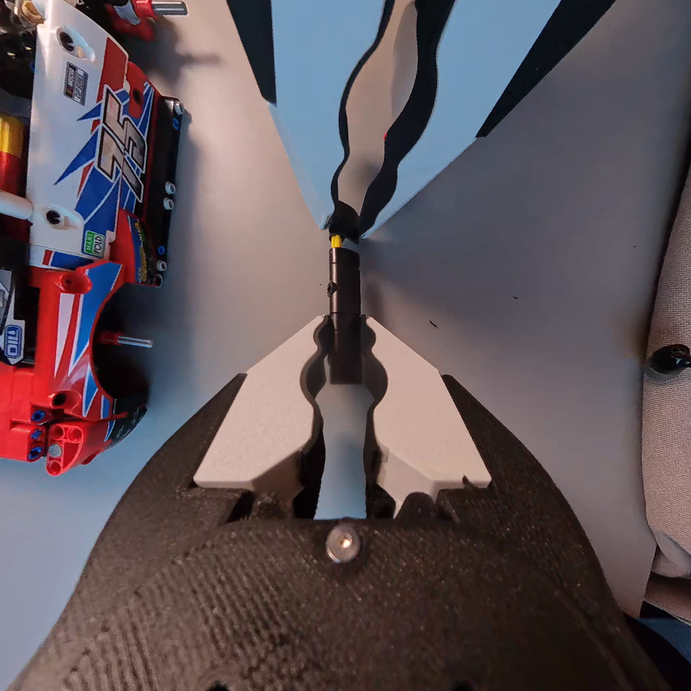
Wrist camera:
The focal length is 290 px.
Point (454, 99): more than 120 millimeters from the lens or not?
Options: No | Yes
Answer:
No
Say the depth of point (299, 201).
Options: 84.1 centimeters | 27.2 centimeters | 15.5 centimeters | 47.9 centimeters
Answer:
15.5 centimeters
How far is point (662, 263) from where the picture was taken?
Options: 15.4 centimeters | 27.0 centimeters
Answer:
15.4 centimeters
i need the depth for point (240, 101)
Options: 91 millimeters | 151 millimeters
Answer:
151 millimeters
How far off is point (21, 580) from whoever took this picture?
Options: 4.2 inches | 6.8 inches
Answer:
6.8 inches
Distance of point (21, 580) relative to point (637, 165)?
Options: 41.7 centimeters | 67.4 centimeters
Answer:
41.7 centimeters
